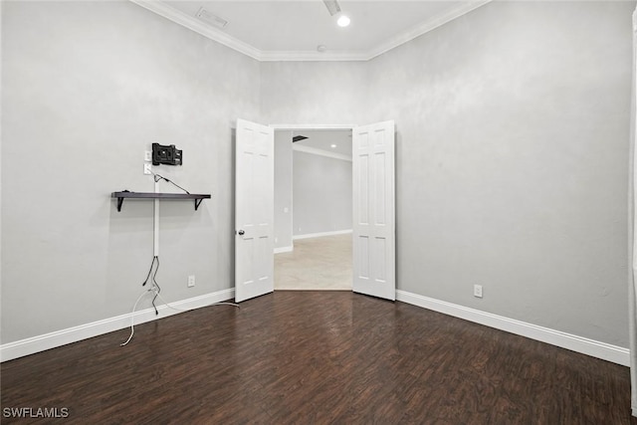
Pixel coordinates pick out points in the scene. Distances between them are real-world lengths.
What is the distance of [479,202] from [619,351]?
1524mm

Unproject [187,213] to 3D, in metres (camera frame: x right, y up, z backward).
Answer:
(-1.48, -0.01, -3.30)

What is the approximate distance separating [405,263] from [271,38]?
328cm

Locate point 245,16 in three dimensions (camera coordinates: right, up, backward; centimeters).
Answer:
(-81, 218, -324)

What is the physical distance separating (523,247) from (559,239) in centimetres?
28

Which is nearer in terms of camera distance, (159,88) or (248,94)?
(159,88)

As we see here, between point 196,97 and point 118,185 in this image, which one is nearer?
point 118,185

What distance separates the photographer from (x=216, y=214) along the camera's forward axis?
11.7 ft

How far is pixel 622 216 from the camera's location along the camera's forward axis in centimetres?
220

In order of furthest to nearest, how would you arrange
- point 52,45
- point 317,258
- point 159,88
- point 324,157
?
point 324,157
point 317,258
point 159,88
point 52,45

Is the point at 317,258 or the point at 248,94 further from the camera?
the point at 317,258

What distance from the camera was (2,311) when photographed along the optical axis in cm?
221

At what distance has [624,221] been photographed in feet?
7.18

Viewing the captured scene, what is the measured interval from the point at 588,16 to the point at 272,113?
3273 millimetres

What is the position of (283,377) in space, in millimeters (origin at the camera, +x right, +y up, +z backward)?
(-246, -1152, -2031)

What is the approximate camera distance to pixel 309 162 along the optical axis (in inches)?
395

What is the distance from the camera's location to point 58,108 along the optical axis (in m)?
2.44

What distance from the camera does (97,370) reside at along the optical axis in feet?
6.92

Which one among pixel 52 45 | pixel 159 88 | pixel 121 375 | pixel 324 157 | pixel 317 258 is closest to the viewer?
pixel 121 375

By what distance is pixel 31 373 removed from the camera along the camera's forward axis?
2062mm

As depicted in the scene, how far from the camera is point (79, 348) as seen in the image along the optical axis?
242 centimetres

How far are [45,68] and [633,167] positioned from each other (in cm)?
421

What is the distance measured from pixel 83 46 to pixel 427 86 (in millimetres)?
3445
